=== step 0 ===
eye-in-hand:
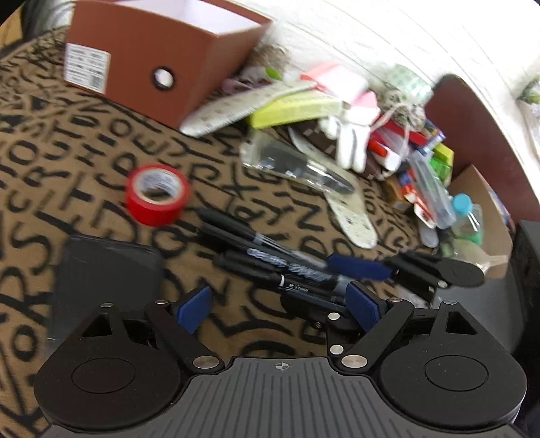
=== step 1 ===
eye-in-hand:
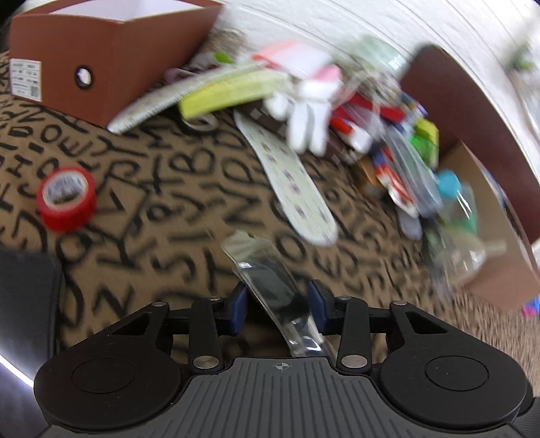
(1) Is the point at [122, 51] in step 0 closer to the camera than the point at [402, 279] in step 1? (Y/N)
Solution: Y
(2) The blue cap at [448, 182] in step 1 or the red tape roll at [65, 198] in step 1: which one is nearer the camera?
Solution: the red tape roll
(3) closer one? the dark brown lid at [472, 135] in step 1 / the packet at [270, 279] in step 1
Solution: the packet
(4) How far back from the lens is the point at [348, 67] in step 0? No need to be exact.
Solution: roughly 16 inches
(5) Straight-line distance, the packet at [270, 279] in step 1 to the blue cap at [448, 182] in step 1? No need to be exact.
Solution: roughly 10 inches
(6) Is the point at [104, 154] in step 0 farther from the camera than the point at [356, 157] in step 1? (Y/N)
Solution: N
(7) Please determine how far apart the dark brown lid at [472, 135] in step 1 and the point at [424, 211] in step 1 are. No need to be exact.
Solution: roughly 13 inches
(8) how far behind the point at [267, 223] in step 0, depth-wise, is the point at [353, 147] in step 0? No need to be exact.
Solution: roughly 4 inches
